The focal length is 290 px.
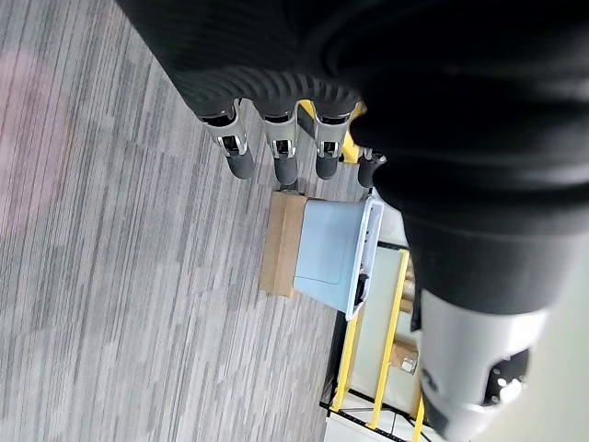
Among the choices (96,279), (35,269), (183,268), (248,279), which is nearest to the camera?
(35,269)

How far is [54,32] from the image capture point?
474 mm

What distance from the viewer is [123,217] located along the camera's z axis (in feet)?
2.152

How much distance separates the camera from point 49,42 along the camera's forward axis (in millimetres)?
471

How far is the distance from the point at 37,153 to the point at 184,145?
30.7 cm

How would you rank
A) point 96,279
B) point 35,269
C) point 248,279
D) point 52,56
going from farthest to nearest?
1. point 248,279
2. point 96,279
3. point 35,269
4. point 52,56

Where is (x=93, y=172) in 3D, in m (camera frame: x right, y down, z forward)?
(-0.416, -0.130, 0.580)

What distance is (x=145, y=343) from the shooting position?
79.8 cm

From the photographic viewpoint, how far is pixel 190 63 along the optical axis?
0.078m

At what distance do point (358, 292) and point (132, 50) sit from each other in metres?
1.004

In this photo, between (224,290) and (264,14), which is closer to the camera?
(264,14)

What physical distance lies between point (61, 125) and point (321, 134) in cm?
59.1

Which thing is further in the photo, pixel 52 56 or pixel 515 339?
pixel 52 56

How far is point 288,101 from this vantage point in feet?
0.347

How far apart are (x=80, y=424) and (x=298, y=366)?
1.457m

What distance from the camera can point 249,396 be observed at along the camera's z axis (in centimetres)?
144.1

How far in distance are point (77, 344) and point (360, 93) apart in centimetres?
80.9

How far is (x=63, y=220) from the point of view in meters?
0.557

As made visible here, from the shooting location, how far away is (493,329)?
60mm

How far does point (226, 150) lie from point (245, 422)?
1659 millimetres

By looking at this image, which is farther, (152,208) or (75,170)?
(152,208)

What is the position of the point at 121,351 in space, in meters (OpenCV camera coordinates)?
(-0.456, 0.290, 0.737)

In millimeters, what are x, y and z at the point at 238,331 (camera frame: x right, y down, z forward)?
(-257, 387, 1193)
